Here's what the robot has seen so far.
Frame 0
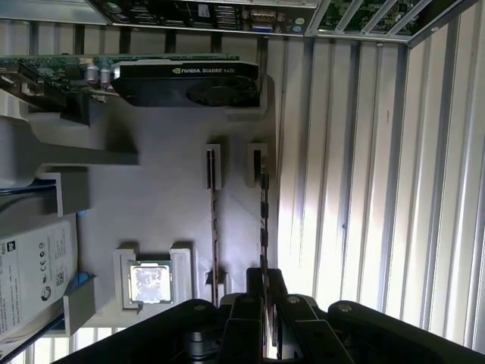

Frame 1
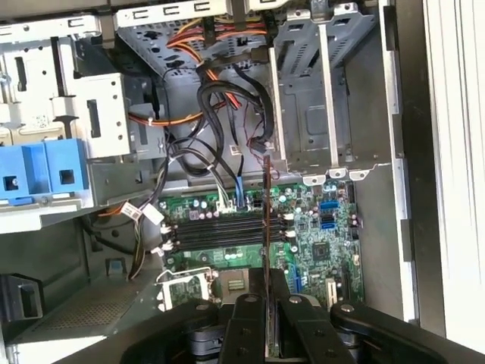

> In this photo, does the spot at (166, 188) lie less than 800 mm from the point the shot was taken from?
yes
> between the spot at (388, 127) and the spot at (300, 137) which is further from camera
the spot at (300, 137)
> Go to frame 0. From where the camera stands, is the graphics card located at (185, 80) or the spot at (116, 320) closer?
the graphics card located at (185, 80)
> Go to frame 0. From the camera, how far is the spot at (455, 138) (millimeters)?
255 mm
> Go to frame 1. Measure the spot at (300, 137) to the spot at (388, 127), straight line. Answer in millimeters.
168 mm
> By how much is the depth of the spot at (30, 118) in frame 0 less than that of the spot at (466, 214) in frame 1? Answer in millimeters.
163 mm
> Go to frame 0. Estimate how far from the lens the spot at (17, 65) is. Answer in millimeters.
174 mm
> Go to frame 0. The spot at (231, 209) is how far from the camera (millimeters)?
253 mm
